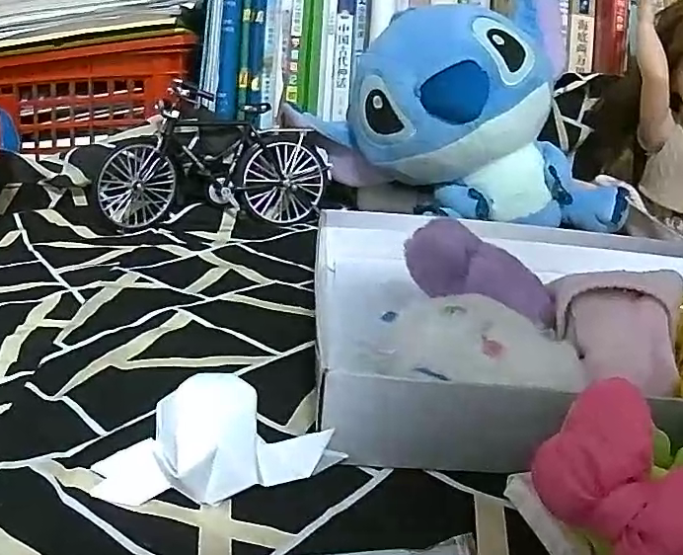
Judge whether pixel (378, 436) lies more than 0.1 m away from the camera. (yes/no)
yes

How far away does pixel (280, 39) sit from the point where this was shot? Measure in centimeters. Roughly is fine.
about 58 cm

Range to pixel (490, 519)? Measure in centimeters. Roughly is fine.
about 23 cm

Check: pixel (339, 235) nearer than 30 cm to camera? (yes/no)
no

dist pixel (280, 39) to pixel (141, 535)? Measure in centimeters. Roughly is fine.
about 46 cm

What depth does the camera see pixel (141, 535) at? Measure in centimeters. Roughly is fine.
about 20 cm

